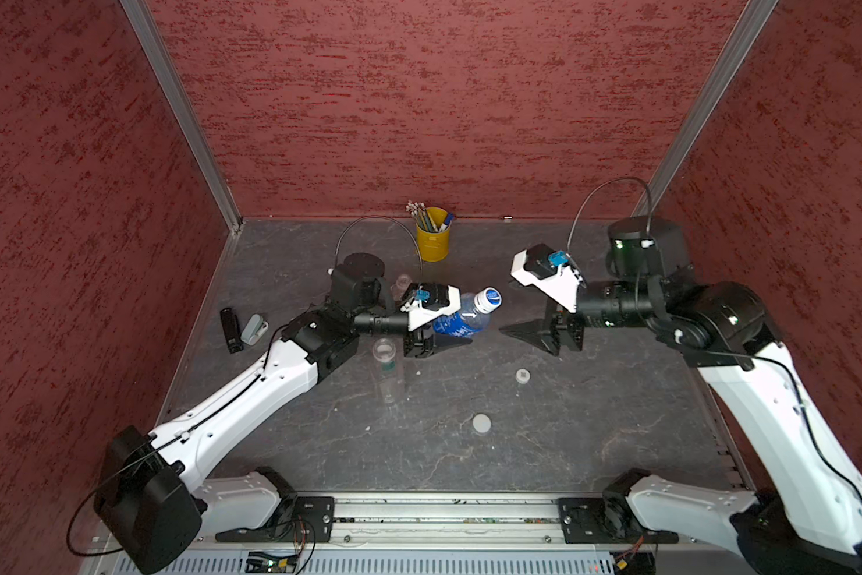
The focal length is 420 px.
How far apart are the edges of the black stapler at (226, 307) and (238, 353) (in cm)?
11.2
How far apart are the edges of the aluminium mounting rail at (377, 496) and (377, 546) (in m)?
0.078
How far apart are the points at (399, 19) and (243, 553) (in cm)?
102.3
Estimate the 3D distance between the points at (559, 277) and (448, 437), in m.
0.515
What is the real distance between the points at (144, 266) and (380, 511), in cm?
67.9
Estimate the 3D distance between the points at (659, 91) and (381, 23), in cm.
64.2
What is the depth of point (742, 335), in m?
0.392
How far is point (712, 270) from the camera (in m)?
0.962
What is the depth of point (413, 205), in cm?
102.0
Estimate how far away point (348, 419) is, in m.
0.872
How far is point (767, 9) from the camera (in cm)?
80.4
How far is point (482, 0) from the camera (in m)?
0.807
